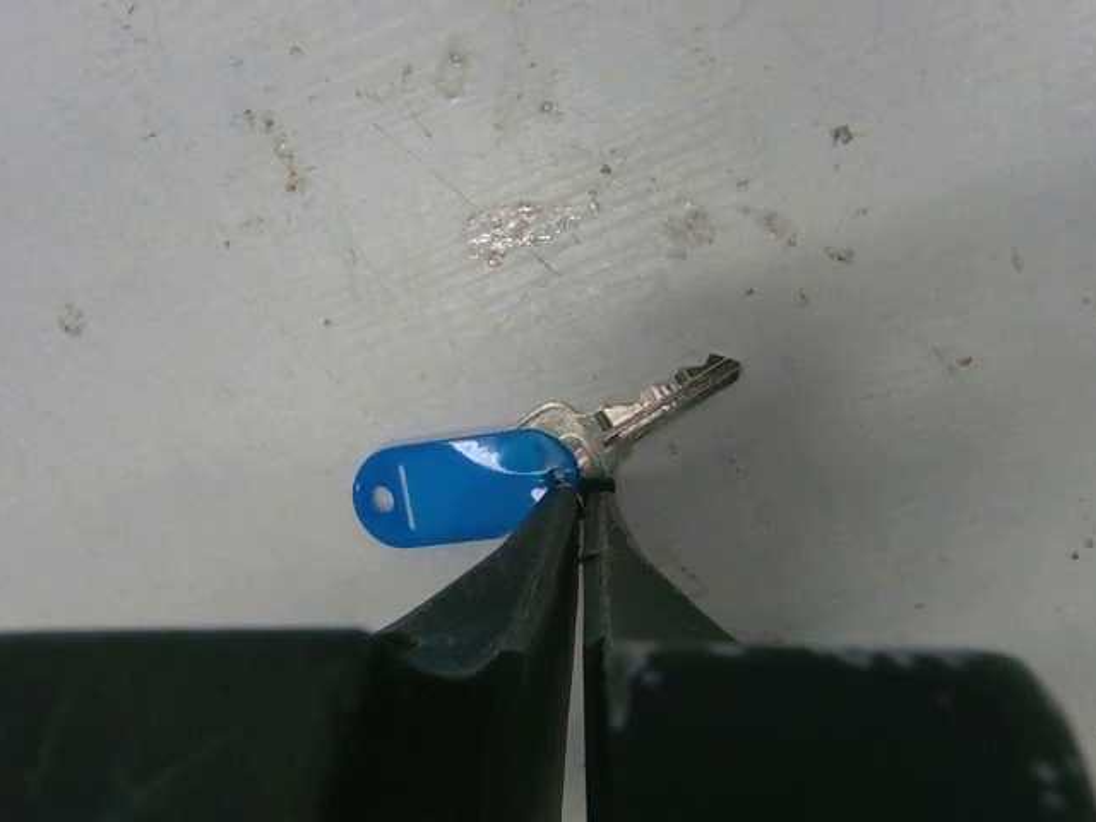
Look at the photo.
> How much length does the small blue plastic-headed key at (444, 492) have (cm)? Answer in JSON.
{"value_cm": 4.9}
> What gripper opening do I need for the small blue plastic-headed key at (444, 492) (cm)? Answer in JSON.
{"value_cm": 2.2}
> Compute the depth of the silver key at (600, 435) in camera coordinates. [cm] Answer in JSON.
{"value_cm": 15.4}
